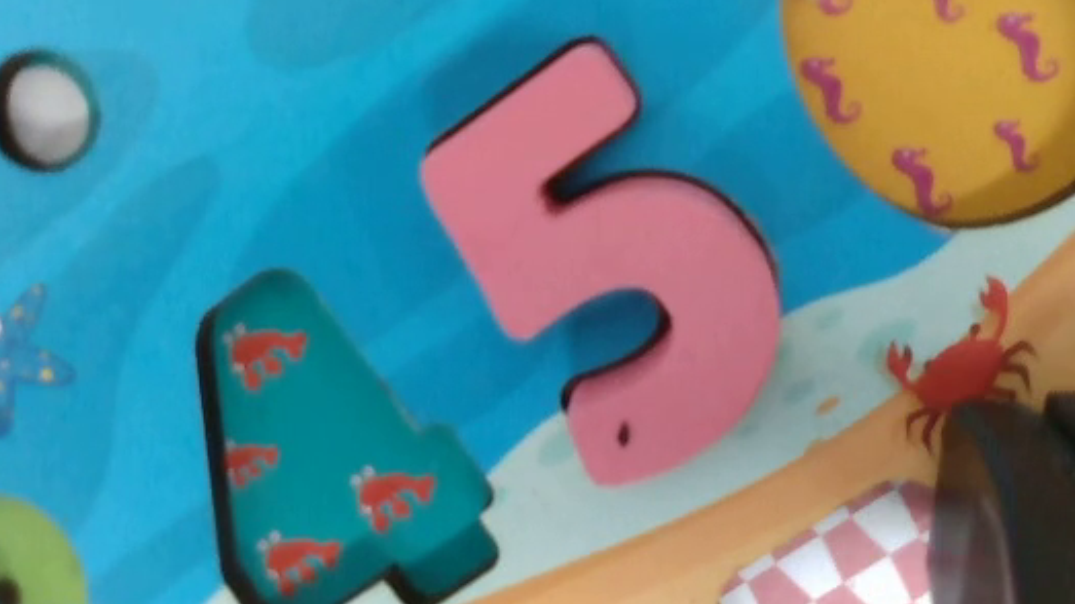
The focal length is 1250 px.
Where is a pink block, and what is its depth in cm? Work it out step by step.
Location: (664, 237)
Edges: (504, 327), (721, 198)
Span in pixels = √((721 − 504)² + (327 − 198)²) = 252 px
Real span ≈ 2.2 cm
Distance from the camera = focal length × real span ÷ span in pixels = 1250 × 2.2 ÷ 252 = 10.9 cm
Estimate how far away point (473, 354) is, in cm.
11.5
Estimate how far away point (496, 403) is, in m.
0.115
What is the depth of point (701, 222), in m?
0.105
